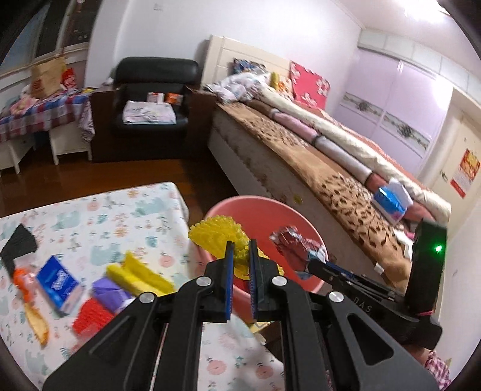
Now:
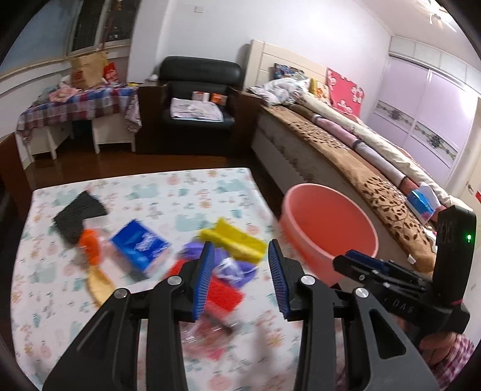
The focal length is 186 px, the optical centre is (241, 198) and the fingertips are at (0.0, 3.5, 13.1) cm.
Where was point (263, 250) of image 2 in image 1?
[169, 290]
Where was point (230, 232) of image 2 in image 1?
[137, 267]
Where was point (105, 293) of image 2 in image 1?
[39, 327]
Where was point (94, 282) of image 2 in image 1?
[30, 316]
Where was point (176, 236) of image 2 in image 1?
[90, 271]
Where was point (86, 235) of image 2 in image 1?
[16, 275]
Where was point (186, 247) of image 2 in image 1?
[94, 286]
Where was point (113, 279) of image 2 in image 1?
[44, 314]
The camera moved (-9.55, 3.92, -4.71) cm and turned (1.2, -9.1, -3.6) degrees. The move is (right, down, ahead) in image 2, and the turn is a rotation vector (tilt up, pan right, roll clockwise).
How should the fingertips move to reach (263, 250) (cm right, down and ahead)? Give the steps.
In image 1: (169, 290)
Lens distortion: too large to triangulate
Depth by eye ≈ 25.6 cm
Right of the camera ≈ 3.2 cm
Down from the camera ≈ 7.5 cm
From the fingertips = (right, down, depth) - fingertips = (3.2, 7.5, 25.6) - (0.0, 3.5, 13.1) = (3.2, 4.0, 12.5) cm
Would the fingertips close on that exact spot? no
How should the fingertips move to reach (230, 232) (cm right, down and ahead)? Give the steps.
In image 1: (137, 267)
Lens distortion: too large to triangulate
Depth by eye ≈ 27.6 cm
Right of the camera = (x - centre x) · depth / focal length = (230 - 241) · 27.6 / 186 = -1.6 cm
Down from the camera = (y - centre y) · depth / focal length = (232 - 198) · 27.6 / 186 = 5.0 cm
From the fingertips = (right, down, depth) - fingertips = (-1.6, 5.0, 27.6) - (0.0, 3.5, 13.1) = (-1.6, 1.5, 14.5) cm
Would the fingertips close on that exact spot? no
